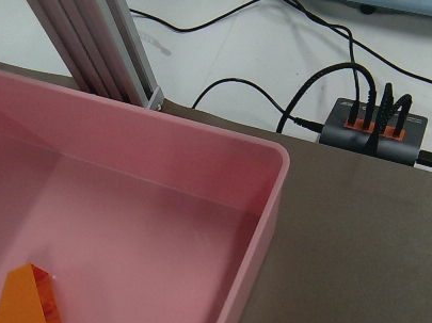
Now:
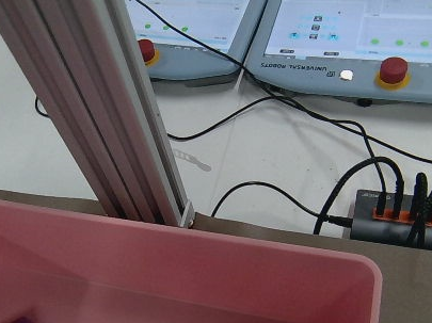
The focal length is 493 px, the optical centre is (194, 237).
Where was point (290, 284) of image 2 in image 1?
[224, 167]
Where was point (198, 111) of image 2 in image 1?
[203, 3]
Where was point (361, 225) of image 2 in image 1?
[330, 131]
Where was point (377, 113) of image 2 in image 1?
[378, 22]
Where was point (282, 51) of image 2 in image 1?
out of view
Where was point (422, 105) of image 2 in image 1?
[427, 17]
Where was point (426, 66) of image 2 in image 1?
out of view
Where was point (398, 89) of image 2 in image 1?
out of view
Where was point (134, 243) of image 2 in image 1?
[91, 116]
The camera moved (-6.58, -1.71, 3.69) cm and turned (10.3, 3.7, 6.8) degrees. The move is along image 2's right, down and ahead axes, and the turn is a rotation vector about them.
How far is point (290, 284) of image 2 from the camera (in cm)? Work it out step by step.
Match in image 1: (224, 167)
Lens distortion: small
Without the rotation = (224, 167) rotated by (-10.3, -3.7, -6.8) degrees = (189, 255)
Shift in x = 189 - 290 = -101 px
Pixels from centre = 189 - 194 = -5 px
Depth = (focal length * move right - pixels from centre * move ahead) / shift = (493 * (-6.58) - (-5) * 3.69) / (-101) = (-3243.94 - (-18.45)) / (-101) = -3225.49 / (-101) = 31.9 cm
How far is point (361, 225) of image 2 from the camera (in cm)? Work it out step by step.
Match in image 1: (330, 131)
Lens distortion: small
Without the rotation = (330, 131) rotated by (-10.3, -3.7, -6.8) degrees = (286, 209)
Shift in x = 286 - 361 = -75 px
Pixels from centre = 286 - 194 = 92 px
Depth = (focal length * move right - pixels from centre * move ahead) / shift = (493 * (-6.58) - 92 * 3.69) / (-75) = (-3243.94 - 339.48) / (-75) = -3583.42 / (-75) = 47.8 cm
